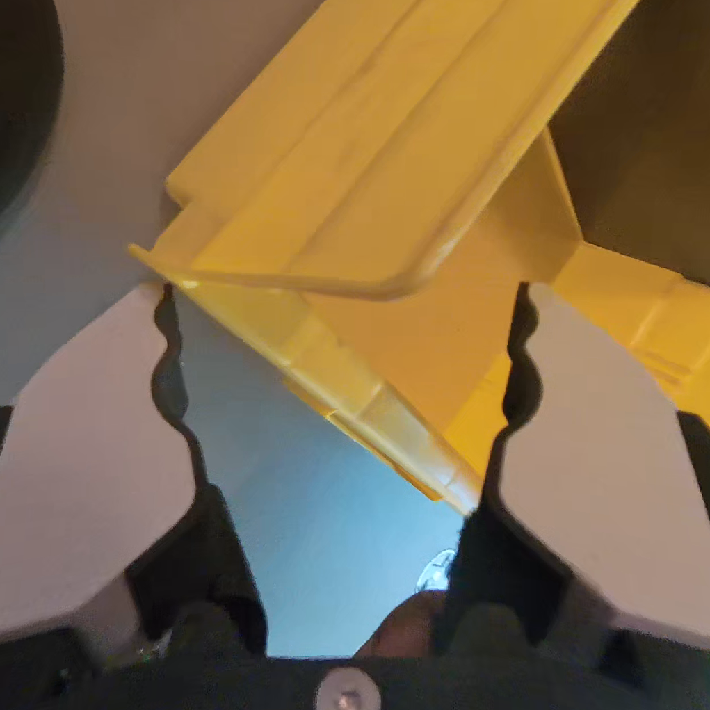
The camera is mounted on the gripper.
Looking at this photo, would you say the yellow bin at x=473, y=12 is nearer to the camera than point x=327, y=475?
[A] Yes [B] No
[A]
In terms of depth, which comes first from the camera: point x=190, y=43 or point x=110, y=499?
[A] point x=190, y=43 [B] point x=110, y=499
[B]
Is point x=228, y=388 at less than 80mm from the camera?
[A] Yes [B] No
[B]
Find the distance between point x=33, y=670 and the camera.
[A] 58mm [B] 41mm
[A]
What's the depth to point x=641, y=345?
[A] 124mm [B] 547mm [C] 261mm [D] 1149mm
[C]
